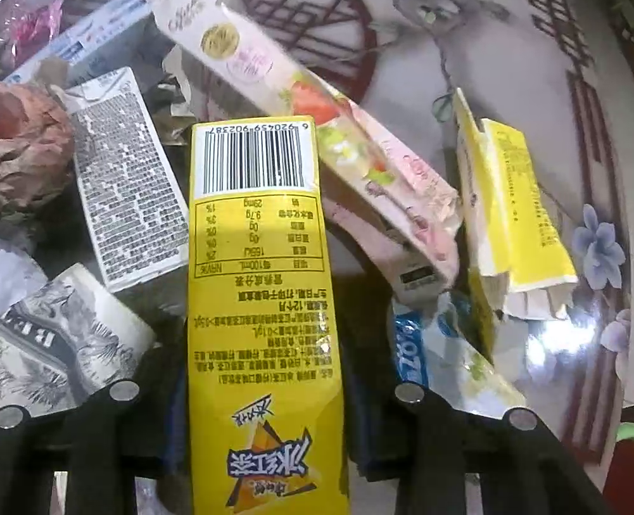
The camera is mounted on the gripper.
Q1. What's farther from the viewpoint: the torn yellow carton at pixel (x=512, y=209) or the paper cup at pixel (x=56, y=348)?
A1. torn yellow carton

Q2. What's farther from the viewpoint: point (x=307, y=280) or the grey printed carton at pixel (x=126, y=190)?
A2. grey printed carton at pixel (x=126, y=190)

Q3. What's farther from the viewpoint: the flattened yellow drink carton at pixel (x=259, y=304) or point (x=550, y=382)?
A3. point (x=550, y=382)

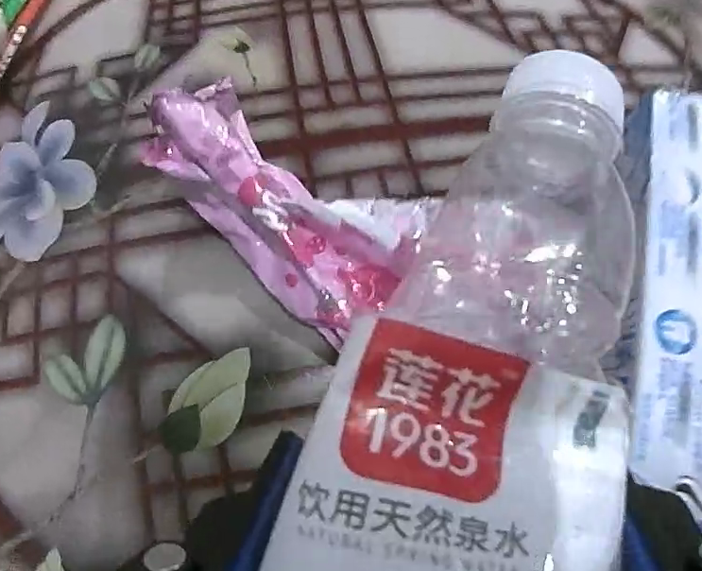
Q4. What's farther from the viewpoint: the round table at pixel (x=72, y=421) or point (x=471, y=26)?
A4. point (x=471, y=26)

Q5. What's farther from the viewpoint: point (x=295, y=15) or point (x=551, y=249)?
A5. point (x=295, y=15)

Q6. What's farther from the viewpoint: point (x=643, y=23) or point (x=618, y=464)?
A6. point (x=643, y=23)

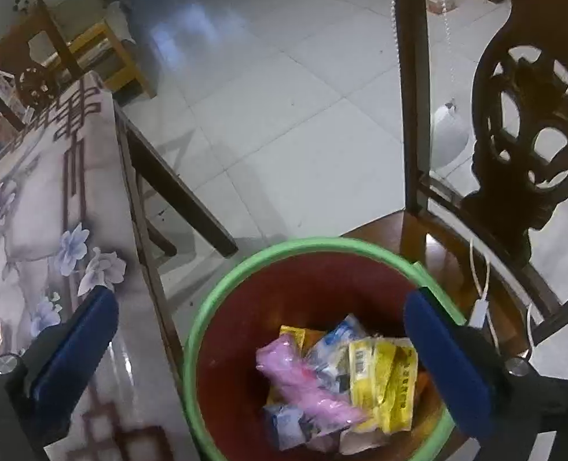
Q7. What's farther from the viewpoint: the yellow packet at pixel (x=383, y=376) or the carved wooden chair at pixel (x=533, y=127)?
A7. yellow packet

Q8. What's farther from the viewpoint: point (x=92, y=267) or the floral cloth at pixel (x=29, y=220)?
A8. floral cloth at pixel (x=29, y=220)

